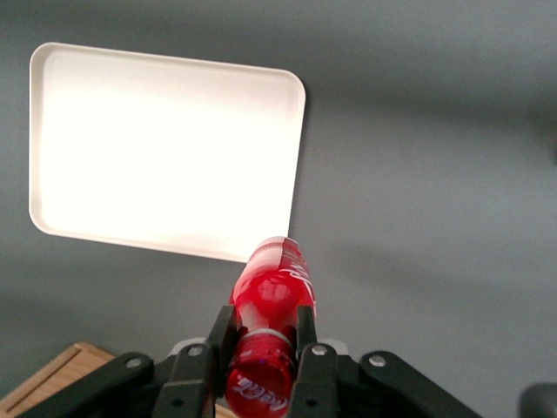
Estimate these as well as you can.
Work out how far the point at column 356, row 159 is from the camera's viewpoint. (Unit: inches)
roughly 18.2 in
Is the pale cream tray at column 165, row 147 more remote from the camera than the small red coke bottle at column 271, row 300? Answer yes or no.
yes
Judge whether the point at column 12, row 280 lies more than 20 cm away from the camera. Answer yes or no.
yes
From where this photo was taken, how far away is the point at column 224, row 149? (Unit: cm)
roughly 46.8 cm
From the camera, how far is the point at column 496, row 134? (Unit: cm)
roughly 44.9 cm
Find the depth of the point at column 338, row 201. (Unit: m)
roughly 0.472 m
